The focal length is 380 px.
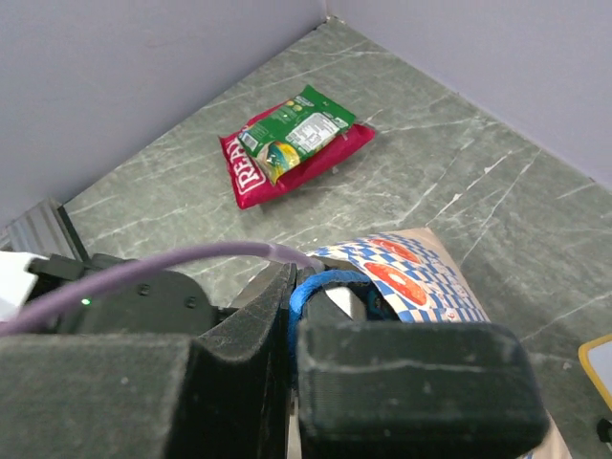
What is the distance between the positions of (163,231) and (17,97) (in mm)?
308

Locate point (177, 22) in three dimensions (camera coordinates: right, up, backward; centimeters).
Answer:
(-24.6, 37.0, -67.4)

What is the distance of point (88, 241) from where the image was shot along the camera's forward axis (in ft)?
2.244

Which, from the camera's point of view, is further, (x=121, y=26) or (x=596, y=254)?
(x=121, y=26)

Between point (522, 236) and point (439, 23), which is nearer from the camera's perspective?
point (522, 236)

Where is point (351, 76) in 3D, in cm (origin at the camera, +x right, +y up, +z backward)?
(7.7, 30.2, -75.5)

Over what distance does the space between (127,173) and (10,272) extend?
0.537 m

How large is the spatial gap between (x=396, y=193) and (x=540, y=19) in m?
0.302

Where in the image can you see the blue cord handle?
[323,282]

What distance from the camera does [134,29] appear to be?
63.7 cm

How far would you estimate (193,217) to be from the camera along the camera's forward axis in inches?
26.30

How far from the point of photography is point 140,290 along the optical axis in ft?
0.686

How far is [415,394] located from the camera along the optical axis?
0.039 meters

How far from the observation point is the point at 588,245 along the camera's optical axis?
534 millimetres

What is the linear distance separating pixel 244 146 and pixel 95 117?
0.305 metres

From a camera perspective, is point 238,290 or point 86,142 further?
point 86,142

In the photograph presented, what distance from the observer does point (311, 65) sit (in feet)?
2.590

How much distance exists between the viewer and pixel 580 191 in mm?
570
